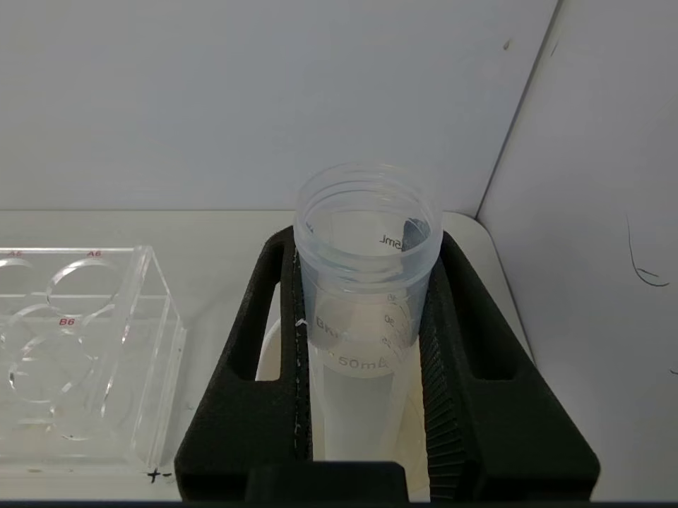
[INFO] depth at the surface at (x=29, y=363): 18.4 cm
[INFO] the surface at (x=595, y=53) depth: 20.2 cm
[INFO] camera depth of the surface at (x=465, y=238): 32.2 cm
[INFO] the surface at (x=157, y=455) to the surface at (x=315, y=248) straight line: 17.0 cm
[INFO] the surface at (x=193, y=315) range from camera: 27.0 cm
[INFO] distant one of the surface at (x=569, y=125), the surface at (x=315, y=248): the surface at (x=569, y=125)
